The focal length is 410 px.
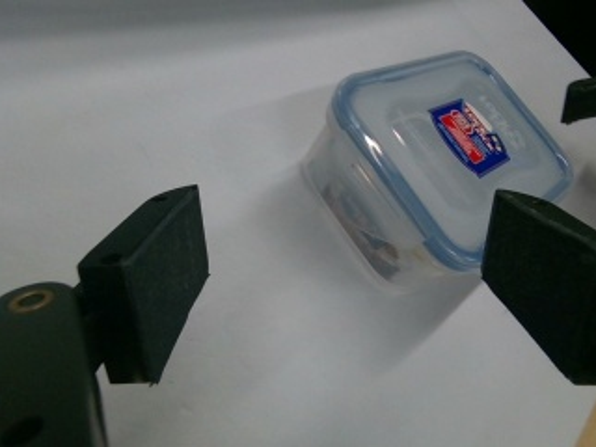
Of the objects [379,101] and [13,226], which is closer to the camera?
[13,226]

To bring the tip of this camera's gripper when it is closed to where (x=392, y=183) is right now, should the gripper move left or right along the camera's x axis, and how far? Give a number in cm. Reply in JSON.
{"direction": "right", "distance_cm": 2.4}

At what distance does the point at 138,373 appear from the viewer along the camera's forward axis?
7.5 cm

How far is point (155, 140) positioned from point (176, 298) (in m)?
0.106

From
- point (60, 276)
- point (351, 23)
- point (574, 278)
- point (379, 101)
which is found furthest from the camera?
point (351, 23)

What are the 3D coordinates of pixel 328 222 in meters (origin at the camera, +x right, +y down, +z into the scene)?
(0.015, 0.000, 0.190)

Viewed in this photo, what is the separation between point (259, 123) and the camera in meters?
0.202

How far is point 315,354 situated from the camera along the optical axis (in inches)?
6.17

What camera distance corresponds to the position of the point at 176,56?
0.659ft

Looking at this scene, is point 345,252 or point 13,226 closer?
point 13,226

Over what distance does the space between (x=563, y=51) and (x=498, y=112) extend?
1.069ft

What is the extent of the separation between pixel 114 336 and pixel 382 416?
0.391 feet

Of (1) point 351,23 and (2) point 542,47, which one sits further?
(2) point 542,47

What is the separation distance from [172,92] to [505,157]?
0.156 meters

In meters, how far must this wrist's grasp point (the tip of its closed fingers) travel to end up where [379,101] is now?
0.075

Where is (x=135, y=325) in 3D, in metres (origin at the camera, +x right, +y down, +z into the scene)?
(-0.028, 0.018, 0.072)

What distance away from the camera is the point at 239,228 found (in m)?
0.170

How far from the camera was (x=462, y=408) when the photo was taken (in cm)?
17.1

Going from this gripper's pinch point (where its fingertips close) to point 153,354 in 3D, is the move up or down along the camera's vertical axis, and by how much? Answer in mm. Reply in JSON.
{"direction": "down", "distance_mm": 29}

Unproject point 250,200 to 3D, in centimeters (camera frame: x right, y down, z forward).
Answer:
(-2.0, -1.0, 17.9)

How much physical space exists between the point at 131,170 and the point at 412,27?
0.815ft

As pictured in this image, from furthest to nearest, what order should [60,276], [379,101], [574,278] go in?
[379,101] → [60,276] → [574,278]

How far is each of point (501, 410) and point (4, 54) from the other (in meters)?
0.259

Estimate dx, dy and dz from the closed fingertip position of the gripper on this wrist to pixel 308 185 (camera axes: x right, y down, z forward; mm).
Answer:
(-5, -14, 88)

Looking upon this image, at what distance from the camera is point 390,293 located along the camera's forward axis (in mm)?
184

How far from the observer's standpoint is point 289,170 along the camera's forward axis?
0.196 metres

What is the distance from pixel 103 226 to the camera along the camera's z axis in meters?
0.149
